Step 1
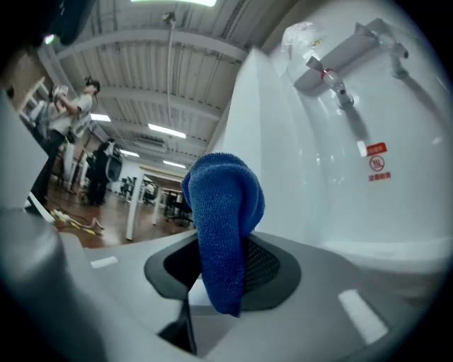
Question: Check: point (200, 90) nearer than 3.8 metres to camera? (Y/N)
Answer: Y

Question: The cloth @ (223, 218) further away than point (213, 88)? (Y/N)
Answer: N

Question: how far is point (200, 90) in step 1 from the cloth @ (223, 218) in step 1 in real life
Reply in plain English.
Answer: The Euclidean distance from the cloth @ (223, 218) in step 1 to point (200, 90) in step 1 measures 3.02 metres.

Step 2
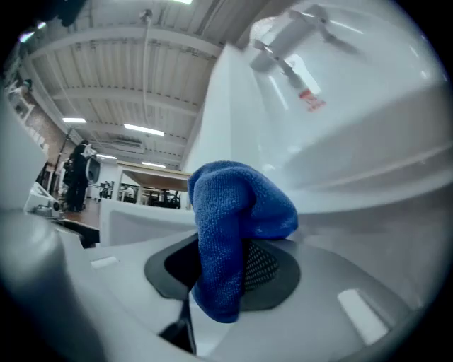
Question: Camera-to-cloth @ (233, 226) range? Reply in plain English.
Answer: Looking through the camera, the cloth @ (233, 226) is about 0.07 metres away.

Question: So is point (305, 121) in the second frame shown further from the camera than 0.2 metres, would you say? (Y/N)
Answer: N

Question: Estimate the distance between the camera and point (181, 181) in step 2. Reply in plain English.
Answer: The depth at point (181, 181) in step 2 is 1.20 metres.

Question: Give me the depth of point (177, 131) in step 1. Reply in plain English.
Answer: From where the picture was taken, point (177, 131) in step 1 is about 3.01 metres away.

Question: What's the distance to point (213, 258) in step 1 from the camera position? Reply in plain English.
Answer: The z-distance from the camera to point (213, 258) in step 1 is 0.06 metres.

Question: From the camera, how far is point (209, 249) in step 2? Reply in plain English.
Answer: The camera is separated from point (209, 249) in step 2 by 0.06 metres.

